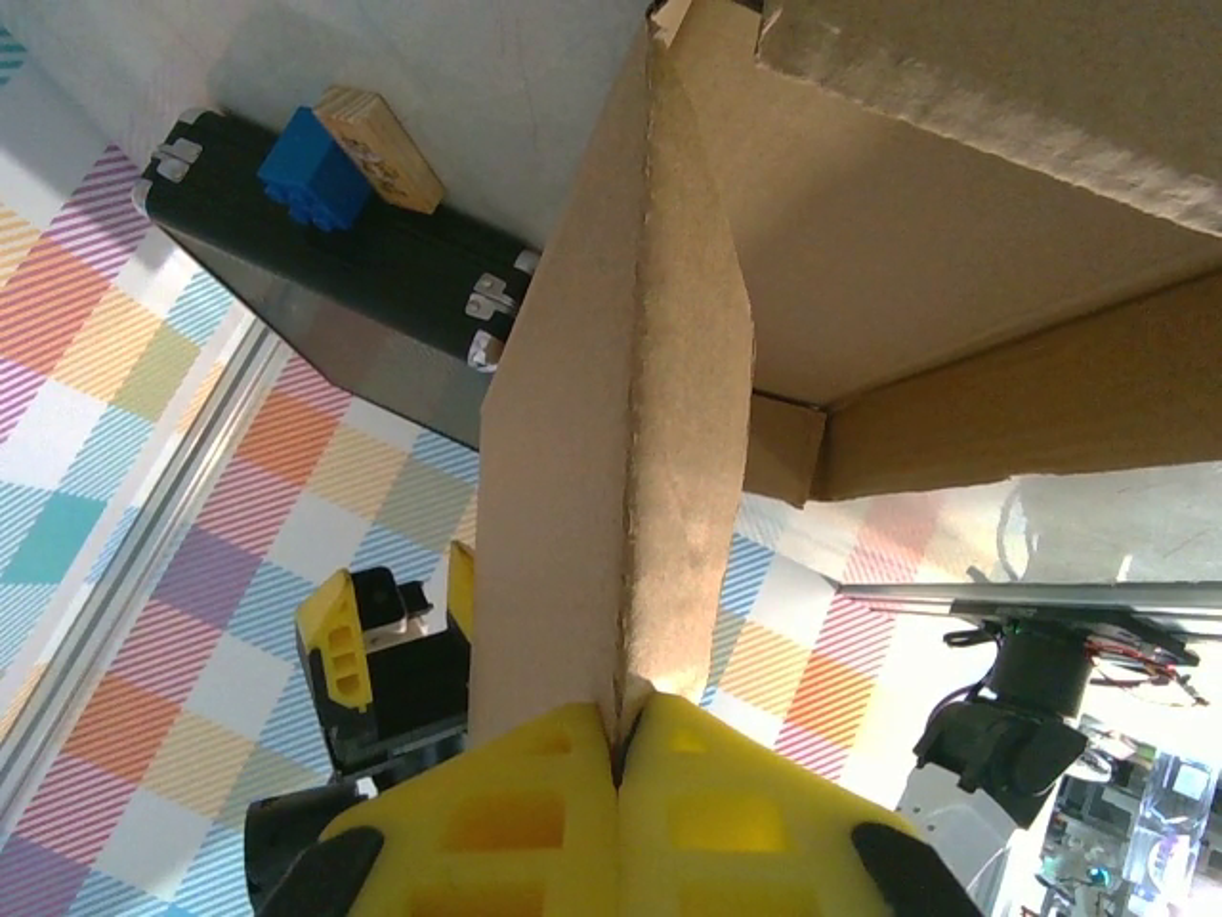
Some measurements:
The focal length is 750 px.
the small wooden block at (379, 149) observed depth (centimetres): 31.1
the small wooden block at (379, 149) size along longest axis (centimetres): 6.3
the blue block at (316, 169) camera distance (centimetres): 32.1
